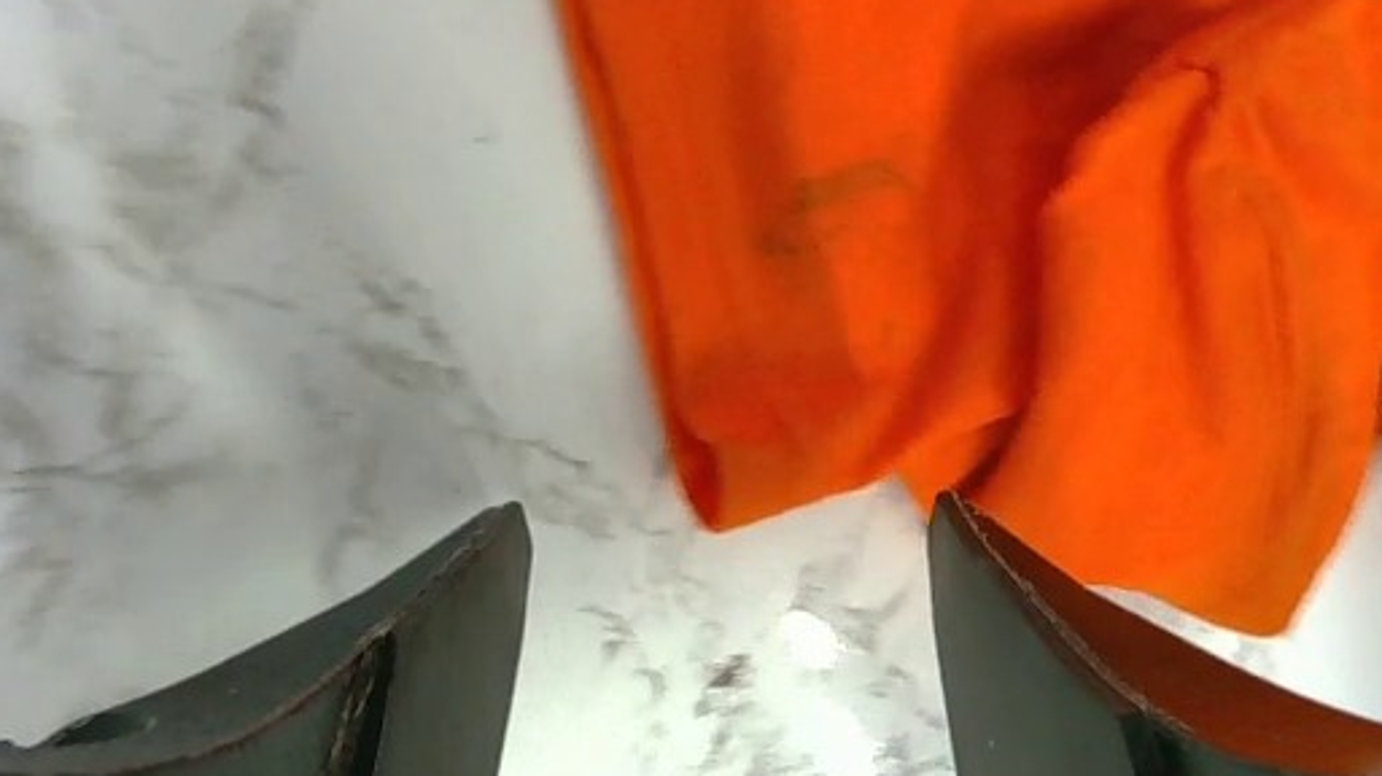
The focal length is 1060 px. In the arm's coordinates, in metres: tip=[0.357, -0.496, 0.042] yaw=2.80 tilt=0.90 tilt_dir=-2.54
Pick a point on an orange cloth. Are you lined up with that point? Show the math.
Orange cloth: at (1100, 92)
Where the gripper would land if lowered vertically: (629, 492)
Offset right in the picture ≈ 0.085 m
Offset up in the picture ≈ 0.064 m
Picture right, in the arm's axes = (cos(yaw), sin(yaw)) = (cos(2.80), sin(2.80)) = (-0.942, 0.335)
Picture up, in the arm's axes = (-sin(yaw), cos(yaw)) = (-0.335, -0.942)
Move = offset right × picture right + offset up × picture up = 0.085 × (-0.942, 0.335) + 0.064 × (-0.335, -0.942) = (-0.102, -0.032) m
Target = tip + move = (0.357, -0.496) + (-0.102, -0.032) = (0.255, -0.528) m
Length of the move = √((-0.102)² + (-0.032)²) = 0.107 m
Lined up (within 0.02 m)? 0.107 ≥ 0.02, so no
